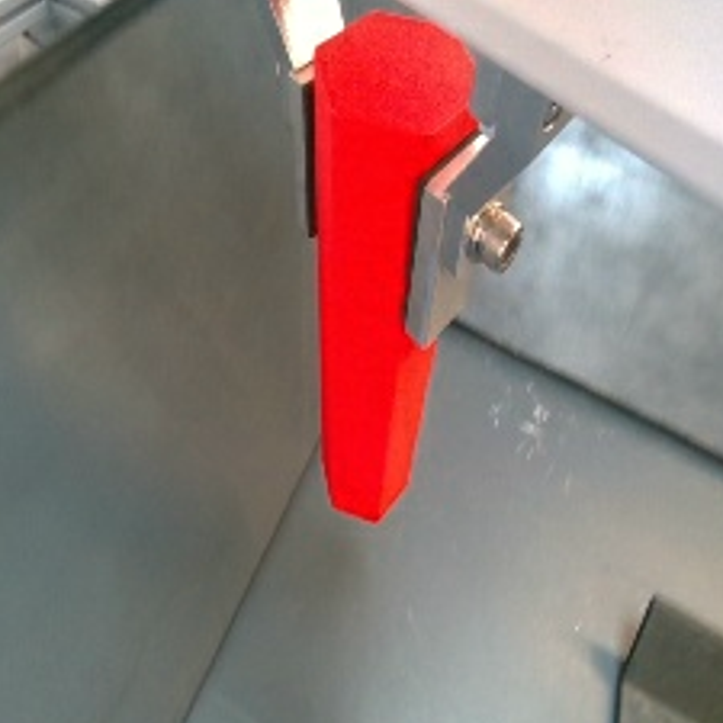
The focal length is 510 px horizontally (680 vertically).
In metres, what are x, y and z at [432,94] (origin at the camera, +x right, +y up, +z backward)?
(0.018, 0.050, -0.126)

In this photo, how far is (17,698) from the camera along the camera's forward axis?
19.7 centimetres

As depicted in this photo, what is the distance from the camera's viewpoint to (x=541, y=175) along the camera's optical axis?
38.0 centimetres

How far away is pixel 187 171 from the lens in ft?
0.905

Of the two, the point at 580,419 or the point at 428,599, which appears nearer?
the point at 428,599

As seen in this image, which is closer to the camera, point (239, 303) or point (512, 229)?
point (512, 229)

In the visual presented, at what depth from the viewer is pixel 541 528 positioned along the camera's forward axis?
1.085ft

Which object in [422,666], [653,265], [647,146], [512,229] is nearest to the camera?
[647,146]

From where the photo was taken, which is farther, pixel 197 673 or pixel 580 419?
pixel 580 419

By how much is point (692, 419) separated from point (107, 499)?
38.1cm

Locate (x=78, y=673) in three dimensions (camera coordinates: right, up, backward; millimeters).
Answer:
(-124, -103, -214)

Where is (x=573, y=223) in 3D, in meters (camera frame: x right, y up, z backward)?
(0.157, 0.077, -0.376)

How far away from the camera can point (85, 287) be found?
0.230 m

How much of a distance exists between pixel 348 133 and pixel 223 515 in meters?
0.200

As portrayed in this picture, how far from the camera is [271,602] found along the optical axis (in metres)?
0.289

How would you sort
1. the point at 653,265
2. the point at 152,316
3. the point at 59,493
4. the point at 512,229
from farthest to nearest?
1. the point at 653,265
2. the point at 152,316
3. the point at 59,493
4. the point at 512,229

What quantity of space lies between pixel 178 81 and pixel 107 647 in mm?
222

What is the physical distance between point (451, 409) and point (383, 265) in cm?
23.4

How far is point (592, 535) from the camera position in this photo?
0.332m

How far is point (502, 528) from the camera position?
0.328 metres

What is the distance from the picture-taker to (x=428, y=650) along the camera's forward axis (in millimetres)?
287

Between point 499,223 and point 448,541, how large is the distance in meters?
0.230

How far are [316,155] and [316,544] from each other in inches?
8.39
